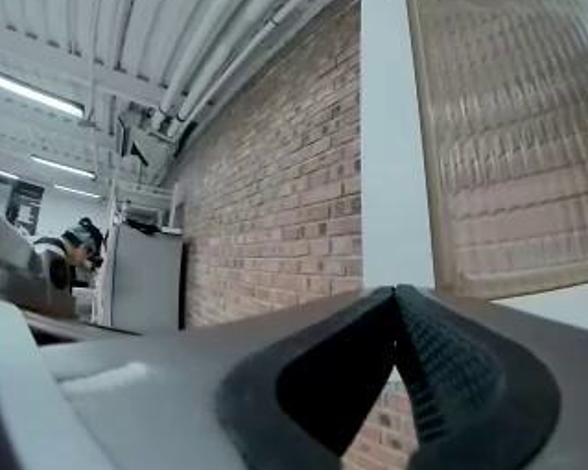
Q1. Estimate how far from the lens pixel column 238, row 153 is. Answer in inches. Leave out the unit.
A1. 67.2

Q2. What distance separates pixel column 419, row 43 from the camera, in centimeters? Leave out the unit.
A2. 17.8

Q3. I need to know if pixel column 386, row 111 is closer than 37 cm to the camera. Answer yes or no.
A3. yes

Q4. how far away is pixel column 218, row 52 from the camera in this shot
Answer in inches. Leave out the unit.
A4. 60.7

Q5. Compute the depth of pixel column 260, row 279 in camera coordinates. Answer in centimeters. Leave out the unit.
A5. 128.9

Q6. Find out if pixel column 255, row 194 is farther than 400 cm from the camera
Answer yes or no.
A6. no

